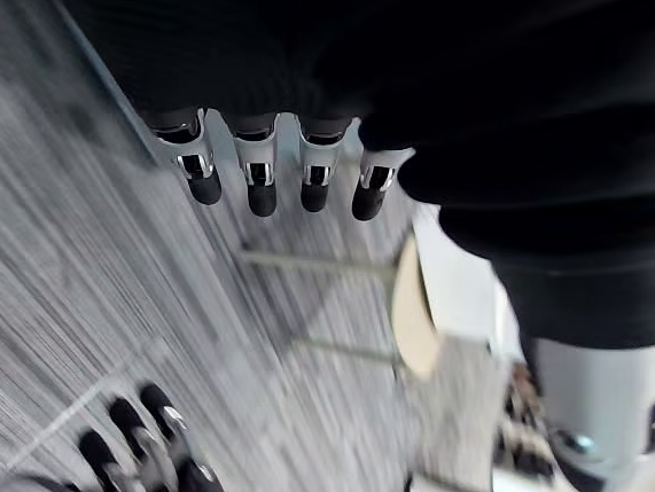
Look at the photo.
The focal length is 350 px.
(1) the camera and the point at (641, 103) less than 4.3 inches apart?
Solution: yep
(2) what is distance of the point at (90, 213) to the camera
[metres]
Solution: The camera is 0.58 metres from the point at (90, 213).
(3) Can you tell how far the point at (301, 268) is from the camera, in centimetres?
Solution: About 99 centimetres from the camera.
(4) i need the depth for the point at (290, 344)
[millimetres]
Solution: The depth is 975 millimetres.
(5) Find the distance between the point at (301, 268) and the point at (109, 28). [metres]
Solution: ~0.91 metres
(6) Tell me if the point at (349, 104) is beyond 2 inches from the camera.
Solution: yep
